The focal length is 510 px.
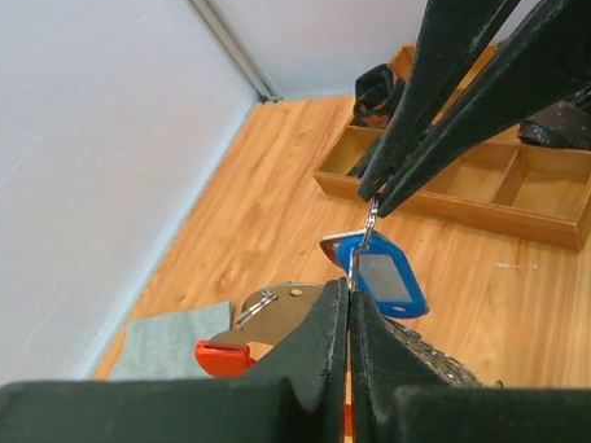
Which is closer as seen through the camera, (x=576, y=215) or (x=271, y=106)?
(x=576, y=215)

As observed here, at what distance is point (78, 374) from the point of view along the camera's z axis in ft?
2.44

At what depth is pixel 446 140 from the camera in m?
0.12

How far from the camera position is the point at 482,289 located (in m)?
0.50

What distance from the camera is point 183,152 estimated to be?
0.88m

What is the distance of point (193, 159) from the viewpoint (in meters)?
0.89

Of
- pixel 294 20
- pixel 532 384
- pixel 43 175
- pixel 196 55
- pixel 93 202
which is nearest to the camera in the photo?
pixel 532 384

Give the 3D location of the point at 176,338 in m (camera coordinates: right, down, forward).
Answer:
(-0.151, 0.152, 0.669)

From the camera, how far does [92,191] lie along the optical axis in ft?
2.49

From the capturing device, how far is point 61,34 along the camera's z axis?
28.21 inches

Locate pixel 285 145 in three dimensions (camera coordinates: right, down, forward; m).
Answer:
(-0.014, -0.123, 0.838)

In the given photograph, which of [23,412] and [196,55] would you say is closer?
[23,412]

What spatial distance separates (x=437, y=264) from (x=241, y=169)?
419 mm

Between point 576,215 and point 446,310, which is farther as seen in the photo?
point 446,310

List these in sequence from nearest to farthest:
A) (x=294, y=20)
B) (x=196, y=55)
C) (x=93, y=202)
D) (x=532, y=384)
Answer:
1. (x=532, y=384)
2. (x=93, y=202)
3. (x=294, y=20)
4. (x=196, y=55)

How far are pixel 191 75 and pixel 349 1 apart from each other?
0.970ft

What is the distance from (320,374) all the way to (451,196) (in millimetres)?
488

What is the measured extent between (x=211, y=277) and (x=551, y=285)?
45.3cm

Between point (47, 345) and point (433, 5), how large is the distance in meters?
0.75

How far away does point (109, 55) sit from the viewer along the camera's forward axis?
0.77m

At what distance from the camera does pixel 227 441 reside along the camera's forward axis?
0.106 feet

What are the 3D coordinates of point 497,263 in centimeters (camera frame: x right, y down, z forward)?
(21.2, 4.4, 51.2)

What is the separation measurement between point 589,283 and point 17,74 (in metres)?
0.71
